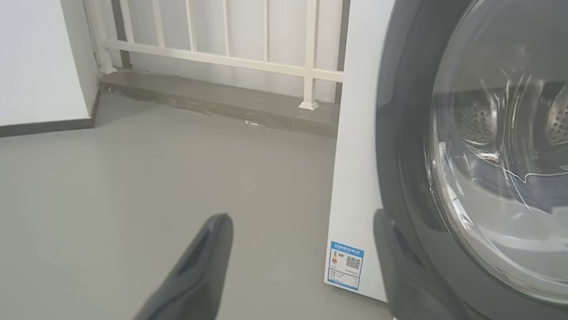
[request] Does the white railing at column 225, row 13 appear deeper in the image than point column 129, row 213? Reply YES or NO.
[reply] YES
